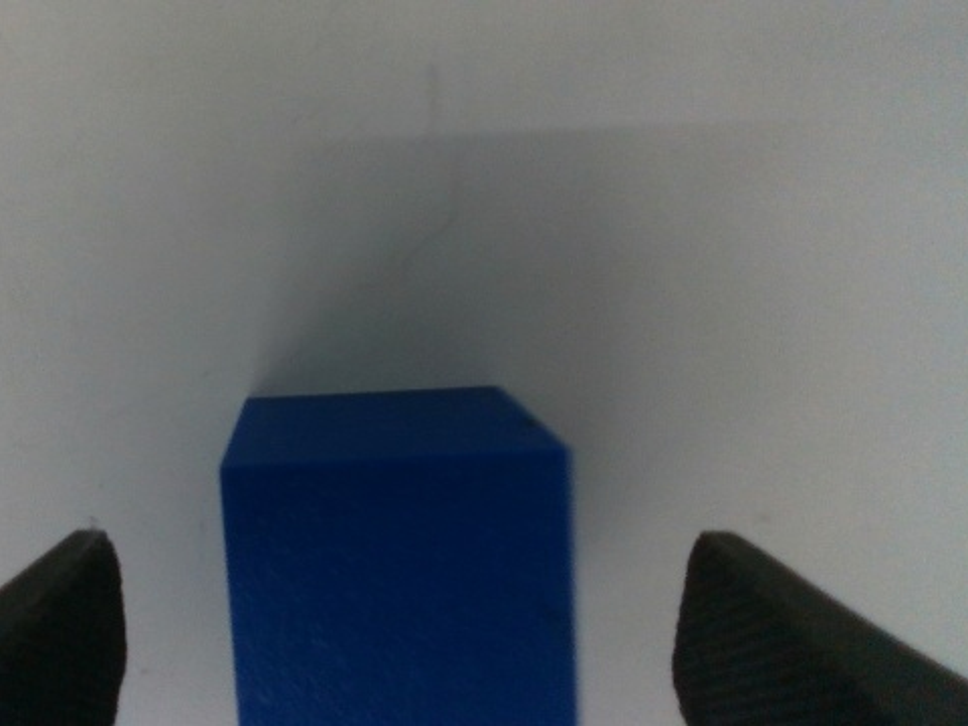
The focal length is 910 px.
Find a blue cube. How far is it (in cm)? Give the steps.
Pixel: (398, 491)
Endpoints: (228, 565), (569, 555)
Apparent span = √((569 - 228)² + (565 - 555)²) = 341 px
True span ≈ 4.9 cm
Distance = focal length × true span / apparent span = 910 × 4.9 / 341 = 13.1 cm
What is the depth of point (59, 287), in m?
0.171
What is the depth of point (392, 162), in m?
0.171
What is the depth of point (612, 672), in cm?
19.1
